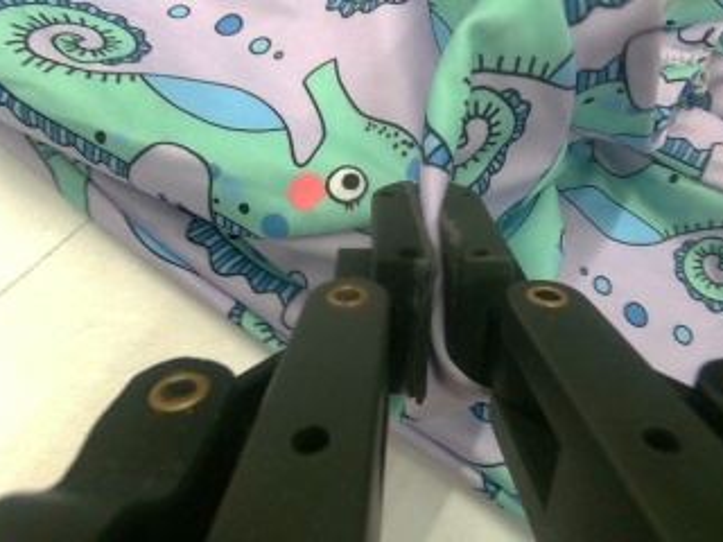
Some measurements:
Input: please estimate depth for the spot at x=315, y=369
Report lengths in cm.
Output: Roughly 6.4cm.
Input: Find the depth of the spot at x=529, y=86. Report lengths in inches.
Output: Close to 4.5in.
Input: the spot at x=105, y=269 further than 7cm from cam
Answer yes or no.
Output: Yes.
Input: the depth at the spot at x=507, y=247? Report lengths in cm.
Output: I'd estimate 8.8cm.
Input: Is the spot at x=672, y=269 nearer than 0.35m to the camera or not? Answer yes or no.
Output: Yes.
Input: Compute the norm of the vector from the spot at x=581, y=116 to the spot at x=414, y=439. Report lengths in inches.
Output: I'd say 4.2in.
